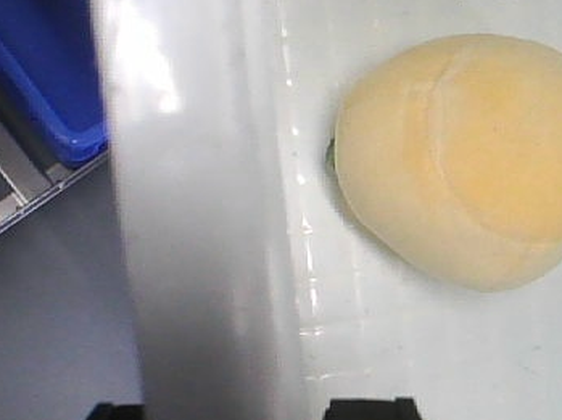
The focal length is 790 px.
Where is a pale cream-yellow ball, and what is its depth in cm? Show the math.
Position in the image: (477, 158)
Opposite edges: (450, 280), (491, 34)
Span in pixels = √((491 - 450)² + (280 - 34)²) = 249 px
Actual span ≈ 8.2 cm
Depth = focal length · actual span / span in pixels = 790 · 8.2 / 249 = 26.0 cm
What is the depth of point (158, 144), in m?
0.07
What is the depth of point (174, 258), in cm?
7.3
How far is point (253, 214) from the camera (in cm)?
7.3
